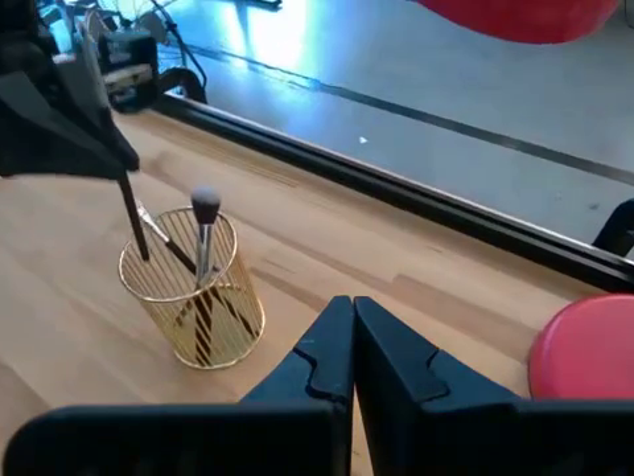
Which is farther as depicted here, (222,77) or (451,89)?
(222,77)

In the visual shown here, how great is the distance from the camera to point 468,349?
12.88 inches

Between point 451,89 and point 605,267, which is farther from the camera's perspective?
point 451,89

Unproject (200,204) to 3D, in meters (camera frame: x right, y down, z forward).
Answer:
(-0.078, -0.022, 0.286)

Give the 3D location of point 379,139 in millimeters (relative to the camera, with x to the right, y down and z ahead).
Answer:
(285, -446, 1950)

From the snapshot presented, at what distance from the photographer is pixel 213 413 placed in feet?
0.114

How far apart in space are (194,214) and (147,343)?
5.23 inches

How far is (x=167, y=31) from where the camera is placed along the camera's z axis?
2.032 meters

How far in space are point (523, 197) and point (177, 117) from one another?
1451mm

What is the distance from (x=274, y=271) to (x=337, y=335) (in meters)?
0.314

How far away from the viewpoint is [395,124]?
6.615 ft

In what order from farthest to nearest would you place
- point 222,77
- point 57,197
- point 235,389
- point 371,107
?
point 222,77 → point 371,107 → point 57,197 → point 235,389

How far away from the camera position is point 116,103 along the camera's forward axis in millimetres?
305

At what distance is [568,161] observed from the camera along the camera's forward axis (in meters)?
1.752

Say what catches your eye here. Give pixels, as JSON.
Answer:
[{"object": "gold wire cup", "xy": [193, 303]}]

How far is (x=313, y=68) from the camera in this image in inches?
95.18

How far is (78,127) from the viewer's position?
23.1 cm

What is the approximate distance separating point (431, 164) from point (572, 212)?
0.561m
